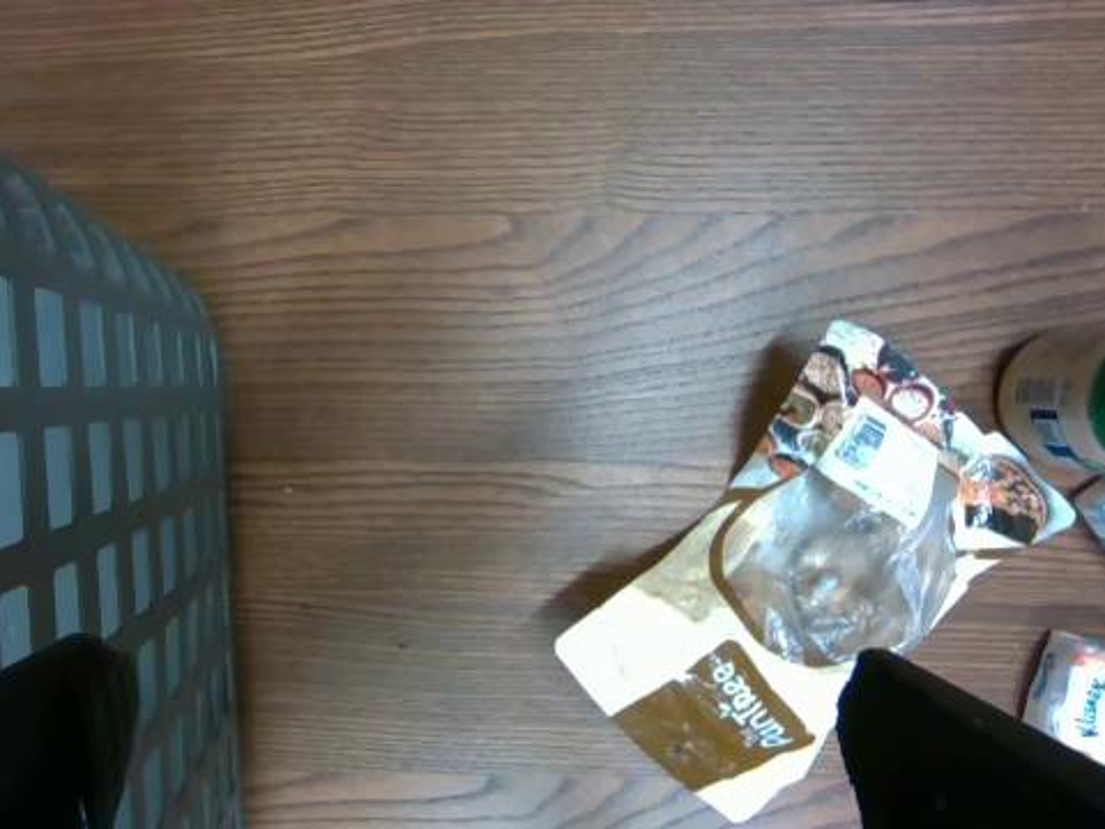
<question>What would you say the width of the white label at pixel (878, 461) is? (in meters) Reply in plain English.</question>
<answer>0.048 m or so.</answer>
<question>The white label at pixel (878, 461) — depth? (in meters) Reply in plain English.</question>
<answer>0.320 m.</answer>
